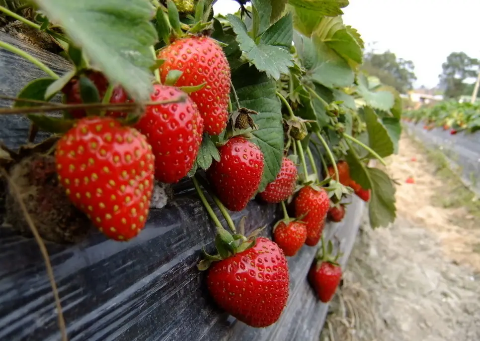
Seen from the camera, the ripe strawberry at <108, 174> lies at a depth of 6.5 inches.
Going straight from the serrated leaf at <266, 117> to the ripe strawberry at <108, 174> covers 5.4 inches.
In camera coordinates, the serrated leaf at <266, 117> has a depth of 11.3 inches.
In the real scene, the spot at pixel <118, 46> and the spot at pixel <160, 253> are separated by 3.7 inches, point to point.
Looking through the camera, the spot at pixel <88, 69> is about 6.9 inches away.
